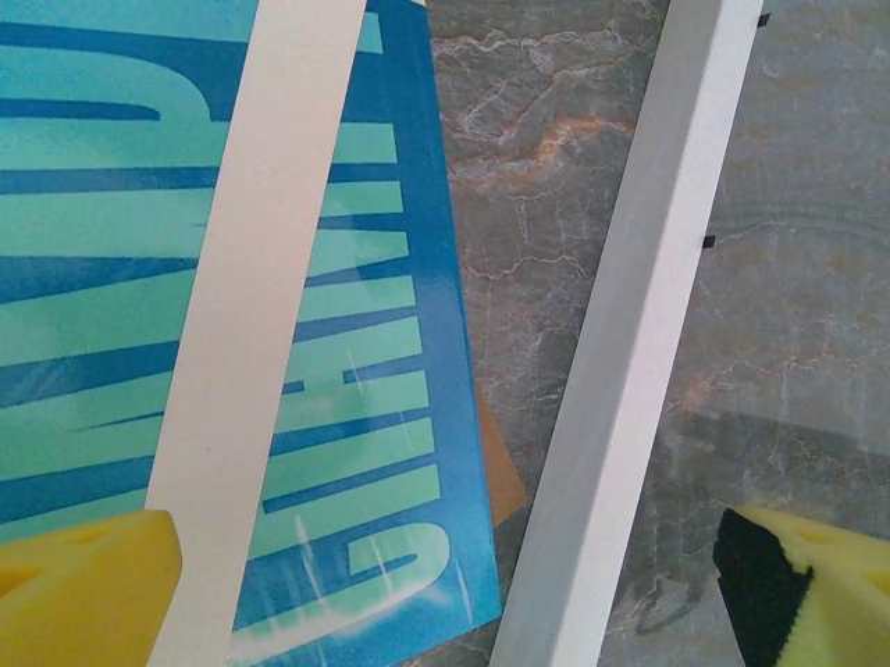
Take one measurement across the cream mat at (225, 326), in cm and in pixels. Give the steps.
Actual span ≈ 2.5 cm
Endpoints: (186, 318), (291, 340)
Span in the image = √((291 - 186)² + (340 - 318)²) = 107 px
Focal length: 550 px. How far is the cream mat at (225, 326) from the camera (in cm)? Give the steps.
Depth = focal length × actual span / span in the image = 550 × 2.5 / 107 = 12.9 cm
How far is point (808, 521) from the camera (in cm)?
8.3
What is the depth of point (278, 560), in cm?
13.8
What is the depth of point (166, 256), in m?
0.123
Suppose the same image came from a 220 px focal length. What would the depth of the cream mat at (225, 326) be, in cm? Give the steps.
Depth = focal length × actual span / span in the image = 220 × 2.5 / 107 = 5.1 cm
